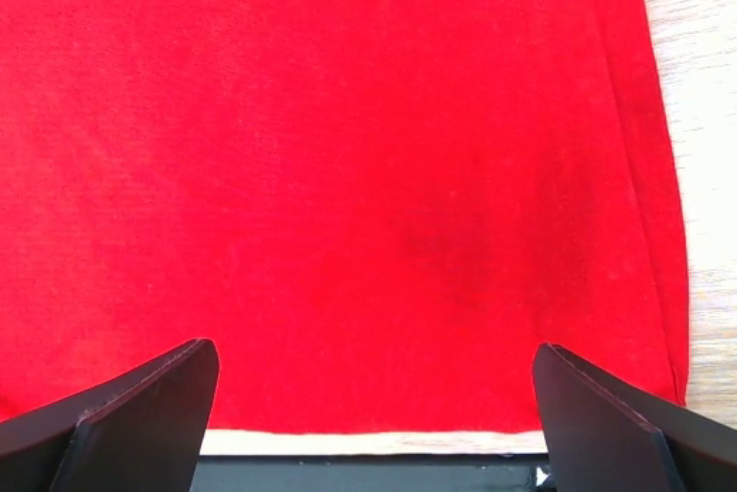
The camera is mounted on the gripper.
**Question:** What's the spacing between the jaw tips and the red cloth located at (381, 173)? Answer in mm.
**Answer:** Something like 74 millimeters.

